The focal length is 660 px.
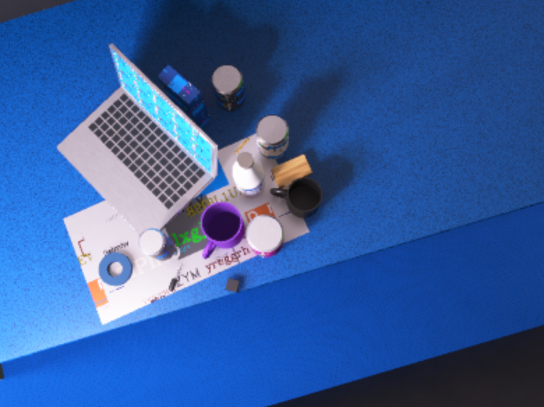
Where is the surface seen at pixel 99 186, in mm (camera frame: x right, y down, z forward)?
(-374, -38, 1423)

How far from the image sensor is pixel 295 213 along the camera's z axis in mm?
1394

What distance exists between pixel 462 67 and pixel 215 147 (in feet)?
1.971

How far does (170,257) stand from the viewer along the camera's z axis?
139.5cm

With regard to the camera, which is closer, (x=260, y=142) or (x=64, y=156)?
(x=260, y=142)

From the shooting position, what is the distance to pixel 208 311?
207.0 centimetres

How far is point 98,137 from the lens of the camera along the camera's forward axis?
144.0 centimetres

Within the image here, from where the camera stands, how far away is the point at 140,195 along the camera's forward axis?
1418mm

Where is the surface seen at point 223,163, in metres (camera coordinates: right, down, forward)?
(-0.105, -0.087, 1.440)

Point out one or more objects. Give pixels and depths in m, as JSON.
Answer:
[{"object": "box", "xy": [184, 95], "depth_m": 1.283}, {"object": "mug", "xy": [222, 227], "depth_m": 1.412}, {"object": "block", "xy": [290, 170], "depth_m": 1.408}, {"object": "can", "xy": [272, 135], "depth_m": 1.323}]

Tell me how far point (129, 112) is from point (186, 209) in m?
0.255

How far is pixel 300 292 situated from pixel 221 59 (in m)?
0.866

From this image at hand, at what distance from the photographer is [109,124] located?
4.744 feet

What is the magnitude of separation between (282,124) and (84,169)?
1.480 feet

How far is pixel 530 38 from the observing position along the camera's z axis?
1.480m

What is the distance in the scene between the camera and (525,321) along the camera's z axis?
2.054 meters
